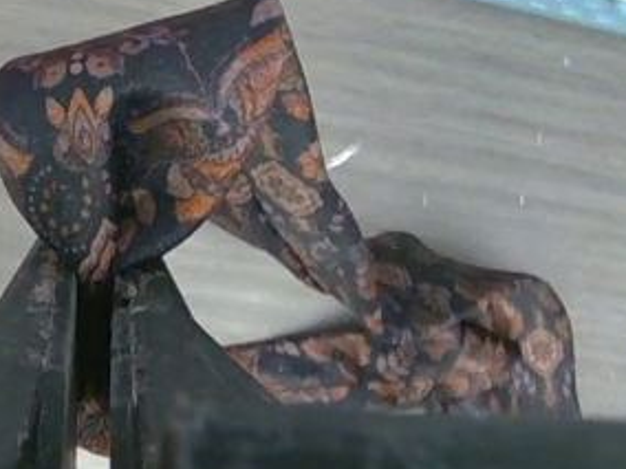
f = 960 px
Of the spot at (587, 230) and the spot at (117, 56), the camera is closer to the spot at (117, 56).
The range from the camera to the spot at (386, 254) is 15.8 inches.
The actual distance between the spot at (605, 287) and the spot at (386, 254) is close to 4.0 inches.
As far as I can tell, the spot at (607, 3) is 15.4 inches from the camera.
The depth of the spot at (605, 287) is 17.3 inches.
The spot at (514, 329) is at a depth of 15.6 inches.
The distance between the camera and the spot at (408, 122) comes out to 16.3 inches.
